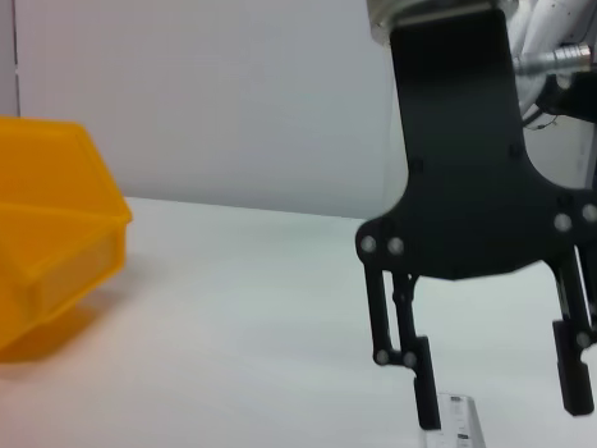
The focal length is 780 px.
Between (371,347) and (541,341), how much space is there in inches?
4.68

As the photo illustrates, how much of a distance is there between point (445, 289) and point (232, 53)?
35.6 centimetres

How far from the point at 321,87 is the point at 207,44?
12.5 cm

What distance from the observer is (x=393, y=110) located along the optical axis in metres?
0.809

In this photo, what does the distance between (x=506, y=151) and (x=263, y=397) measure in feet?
0.707

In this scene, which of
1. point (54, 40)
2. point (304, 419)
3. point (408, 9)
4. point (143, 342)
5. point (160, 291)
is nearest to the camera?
point (408, 9)

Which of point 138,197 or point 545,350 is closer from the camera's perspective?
point 545,350

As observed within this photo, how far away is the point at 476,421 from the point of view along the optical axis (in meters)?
0.408

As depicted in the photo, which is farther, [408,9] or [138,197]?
[138,197]

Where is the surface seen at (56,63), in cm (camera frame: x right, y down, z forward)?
(-25.2, -16.8, 82.9)

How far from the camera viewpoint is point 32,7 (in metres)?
0.815

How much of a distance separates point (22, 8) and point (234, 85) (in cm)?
22.9

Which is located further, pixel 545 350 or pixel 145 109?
pixel 145 109

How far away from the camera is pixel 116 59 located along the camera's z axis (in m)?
0.822

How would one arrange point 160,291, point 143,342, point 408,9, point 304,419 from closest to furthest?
point 408,9
point 304,419
point 143,342
point 160,291

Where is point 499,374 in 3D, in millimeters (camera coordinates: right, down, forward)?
(121, 91, 468)

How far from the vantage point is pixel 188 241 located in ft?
2.281

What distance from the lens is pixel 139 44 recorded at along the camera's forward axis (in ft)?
2.675

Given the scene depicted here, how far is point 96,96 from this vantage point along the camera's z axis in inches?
32.88

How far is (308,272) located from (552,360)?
21.2cm

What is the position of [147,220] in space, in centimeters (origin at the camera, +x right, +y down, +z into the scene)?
(-14.5, -0.3, 75.4)

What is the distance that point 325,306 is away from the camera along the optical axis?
557 millimetres

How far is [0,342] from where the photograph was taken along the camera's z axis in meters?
0.431
